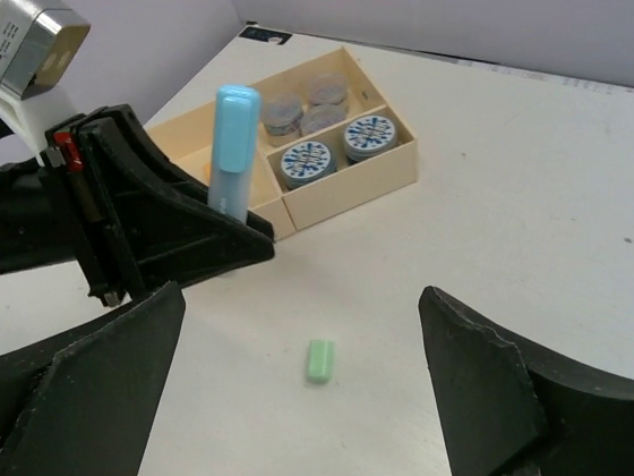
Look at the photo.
Q: how far are the fingertips from the blue pen at (234,151) in inches? Reply in plain English.
The gap is 4.9 in.
